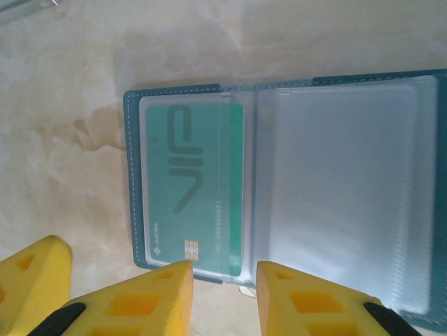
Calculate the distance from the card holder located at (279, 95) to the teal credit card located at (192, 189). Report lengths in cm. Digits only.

6

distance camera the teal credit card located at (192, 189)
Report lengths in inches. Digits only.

6

